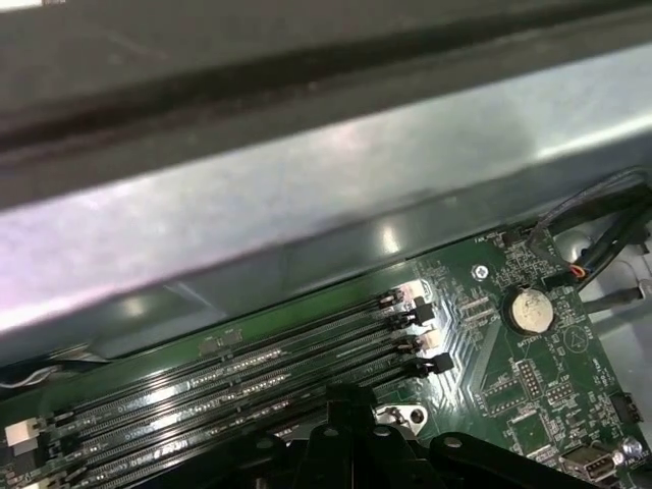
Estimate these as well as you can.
### How far does the camera sit from the surface at (x=475, y=341) in cm? No need to be exact.
18 cm

### Range to the surface at (x=111, y=438) in cm? No need to be exact.
15 cm

### Does the coin battery at (x=529, y=308) appear closer to the camera than the surface at (x=623, y=222) in this picture? Write 1 for yes and 0 for no.
1

### Could you tell me how far apart the surface at (x=633, y=303) and the coin battery at (x=529, y=308) really are in cm? No need to be exact.
8 cm

### How far off is the surface at (x=125, y=380) from whoever took this picture in cm? No need to be exact.
16 cm

### Depth estimate for the surface at (x=489, y=302), please. (in cm) No need to be exact.
19 cm

